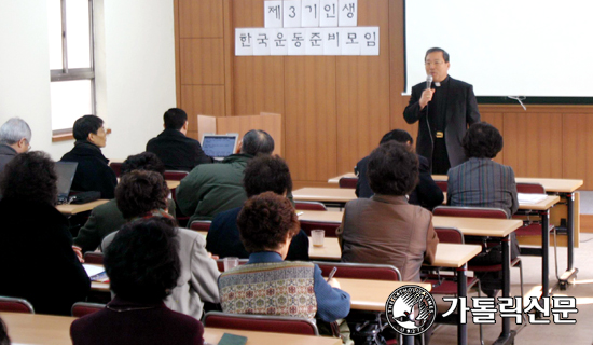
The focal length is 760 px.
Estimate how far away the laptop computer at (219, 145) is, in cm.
720.7
